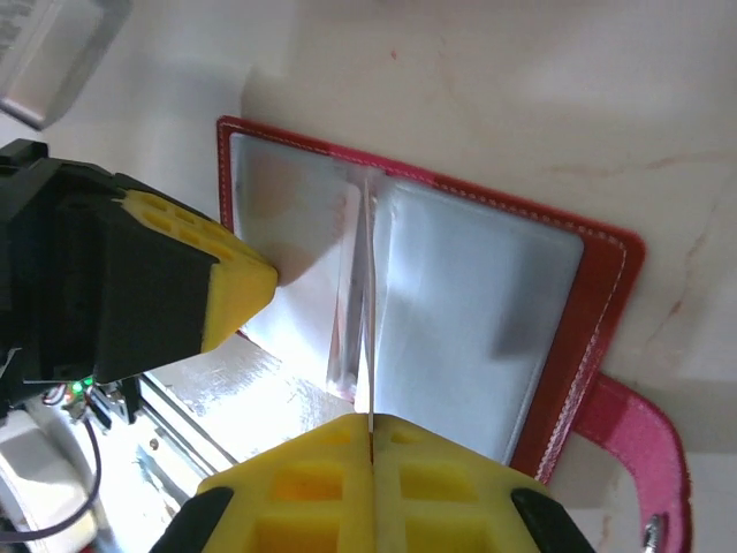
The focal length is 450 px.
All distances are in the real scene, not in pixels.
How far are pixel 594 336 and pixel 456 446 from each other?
0.196 ft

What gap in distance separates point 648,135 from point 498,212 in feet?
0.123

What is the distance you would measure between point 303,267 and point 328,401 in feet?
0.218

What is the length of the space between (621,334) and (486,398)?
42mm

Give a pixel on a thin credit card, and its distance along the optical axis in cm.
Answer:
[369, 347], 15.8 cm

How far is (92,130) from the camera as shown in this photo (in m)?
0.269

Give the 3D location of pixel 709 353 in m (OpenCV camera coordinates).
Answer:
(0.079, 0.018, 0.103)

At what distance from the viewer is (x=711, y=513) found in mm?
114

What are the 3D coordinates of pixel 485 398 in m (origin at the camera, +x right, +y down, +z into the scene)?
(0.036, 0.036, 0.136)

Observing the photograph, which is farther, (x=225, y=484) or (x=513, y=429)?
(x=513, y=429)

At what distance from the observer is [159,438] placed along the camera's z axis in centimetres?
35.6

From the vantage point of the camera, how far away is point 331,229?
0.160 metres

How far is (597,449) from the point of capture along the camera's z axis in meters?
0.128

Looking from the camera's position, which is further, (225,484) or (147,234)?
(147,234)

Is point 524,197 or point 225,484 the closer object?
point 225,484

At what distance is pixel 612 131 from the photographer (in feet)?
0.335

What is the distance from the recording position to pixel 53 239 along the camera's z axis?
133 mm

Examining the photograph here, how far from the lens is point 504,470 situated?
6.8 cm
